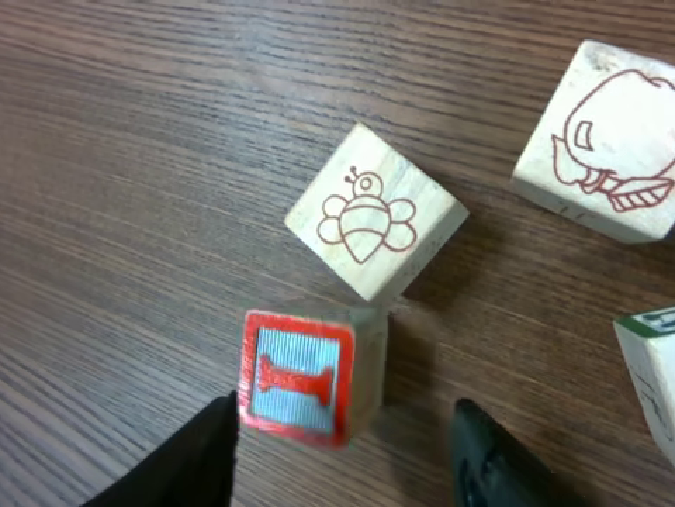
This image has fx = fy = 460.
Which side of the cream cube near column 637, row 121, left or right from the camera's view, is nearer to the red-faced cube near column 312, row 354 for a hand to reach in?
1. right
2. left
2.
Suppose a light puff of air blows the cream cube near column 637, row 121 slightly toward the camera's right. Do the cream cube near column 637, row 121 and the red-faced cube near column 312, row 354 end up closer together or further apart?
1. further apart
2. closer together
1.
